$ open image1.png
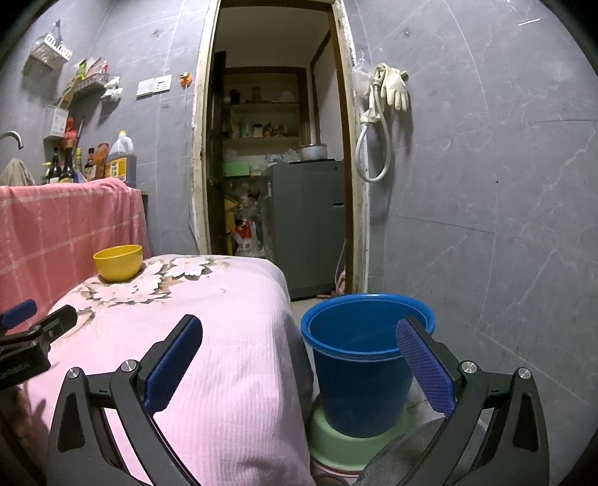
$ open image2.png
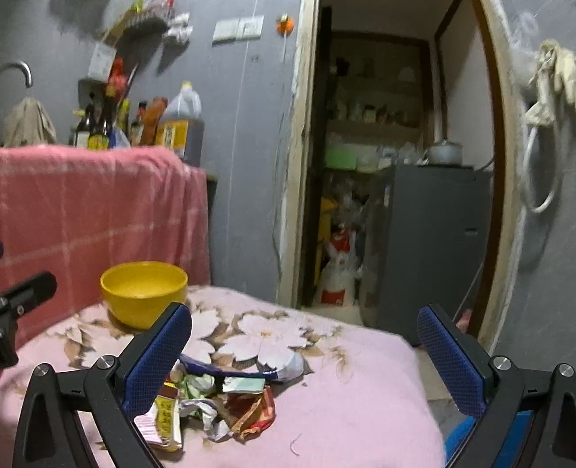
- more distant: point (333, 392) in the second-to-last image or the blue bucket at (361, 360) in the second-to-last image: Point (333, 392) in the second-to-last image.
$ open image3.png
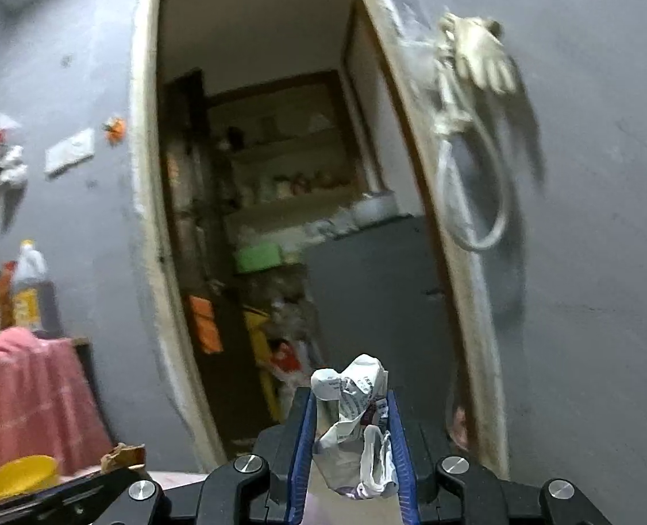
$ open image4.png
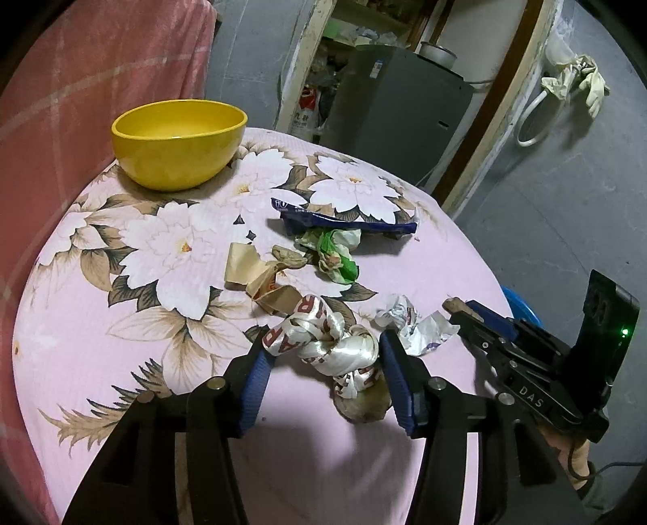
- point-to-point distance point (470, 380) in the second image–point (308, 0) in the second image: 1.014 m.
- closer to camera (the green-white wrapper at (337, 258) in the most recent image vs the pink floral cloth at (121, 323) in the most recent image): The pink floral cloth.
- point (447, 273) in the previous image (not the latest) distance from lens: 0.856 m.
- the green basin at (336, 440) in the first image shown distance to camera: 0.381 m.
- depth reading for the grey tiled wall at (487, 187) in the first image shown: 0.477 m.
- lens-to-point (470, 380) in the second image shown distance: 0.059 m.
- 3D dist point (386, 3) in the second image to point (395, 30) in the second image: 0.352 m.
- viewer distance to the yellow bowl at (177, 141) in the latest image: 0.141 m.
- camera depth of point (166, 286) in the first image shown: 0.409 m.
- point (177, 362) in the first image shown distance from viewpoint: 0.077 m.
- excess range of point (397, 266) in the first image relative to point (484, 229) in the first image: 0.469 m.
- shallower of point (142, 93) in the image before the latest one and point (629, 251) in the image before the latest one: Point (629, 251) in the image before the latest one.
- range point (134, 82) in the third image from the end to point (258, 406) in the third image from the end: 1.096 m.
